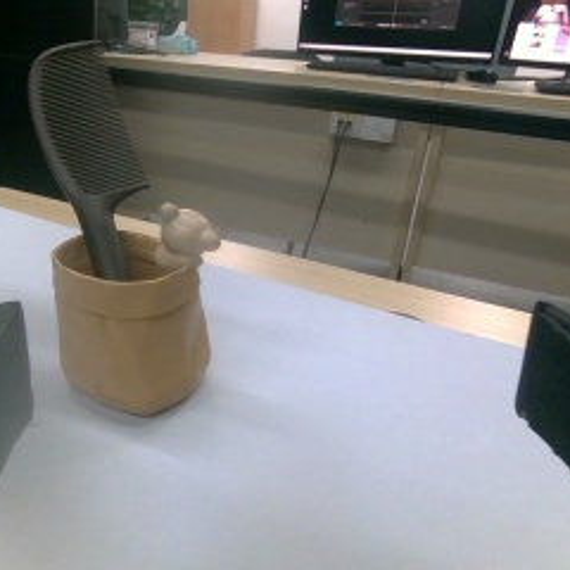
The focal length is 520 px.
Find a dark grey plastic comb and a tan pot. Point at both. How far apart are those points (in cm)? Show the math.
Dark grey plastic comb: pixel (89, 153), depth: about 30.0 cm
Tan pot: pixel (131, 324), depth: about 25.0 cm
Offset in the image plane: about 10.2 cm
Depth offset = 30.0 - 25.0 = 5.0 cm
Straight-line distance = sqrt(offset in the image plane^2 + depth offset^2) = sqrt(10.2^2 + 5.0^2) = 11.4 cm
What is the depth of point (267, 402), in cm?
28.8
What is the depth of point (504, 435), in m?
0.271
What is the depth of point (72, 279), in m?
0.251
